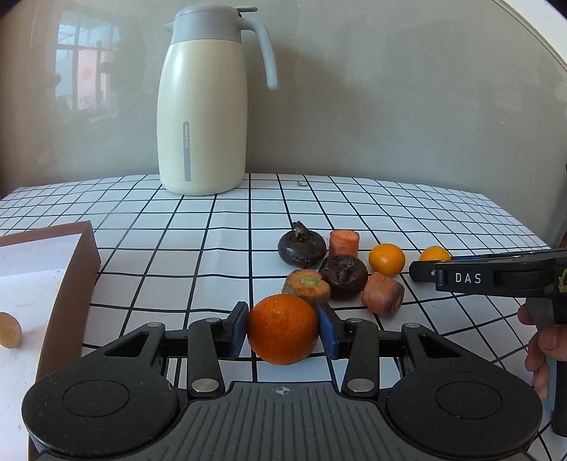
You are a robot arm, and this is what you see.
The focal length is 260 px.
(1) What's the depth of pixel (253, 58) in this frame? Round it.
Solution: 0.37 m
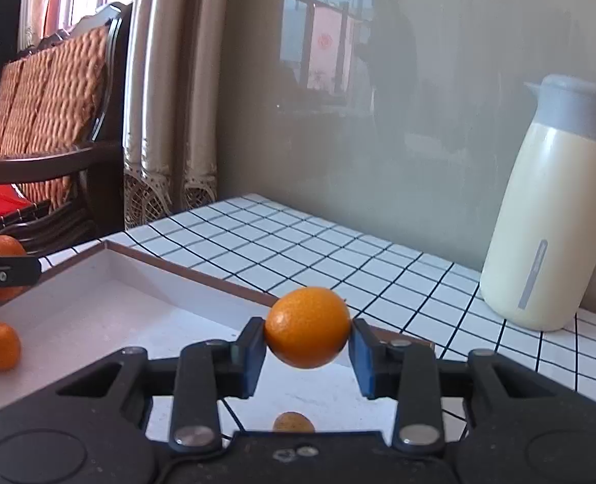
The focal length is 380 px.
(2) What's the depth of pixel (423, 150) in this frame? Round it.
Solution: 0.53 m
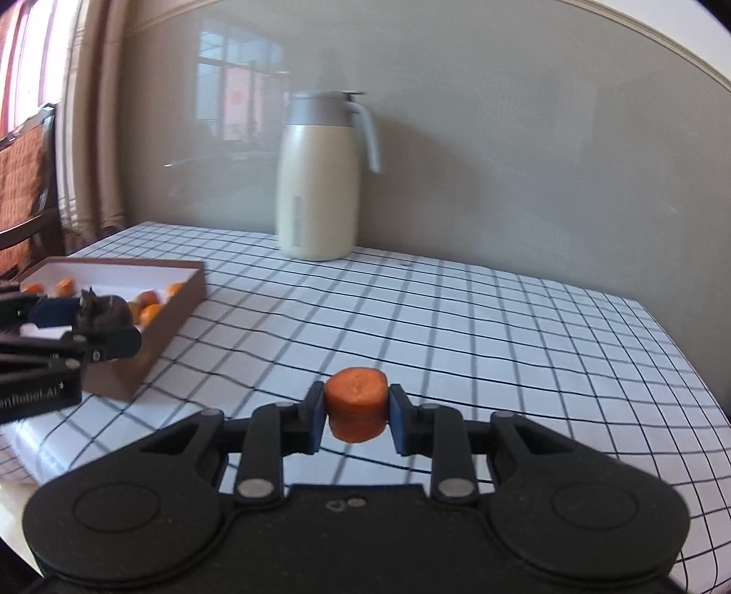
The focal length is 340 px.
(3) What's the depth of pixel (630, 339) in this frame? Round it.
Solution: 0.39 m
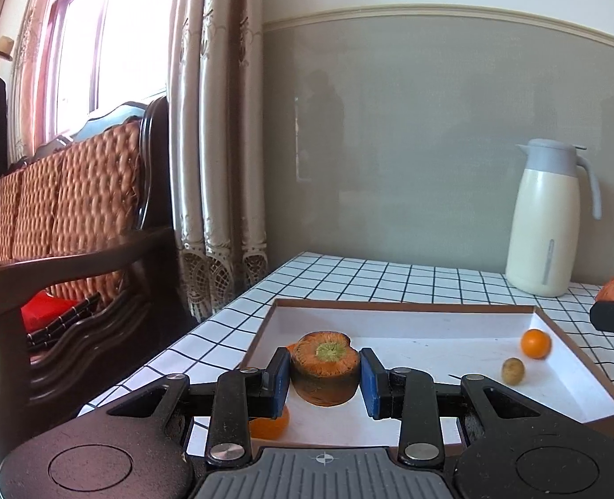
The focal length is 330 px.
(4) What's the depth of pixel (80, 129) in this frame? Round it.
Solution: 0.93 m
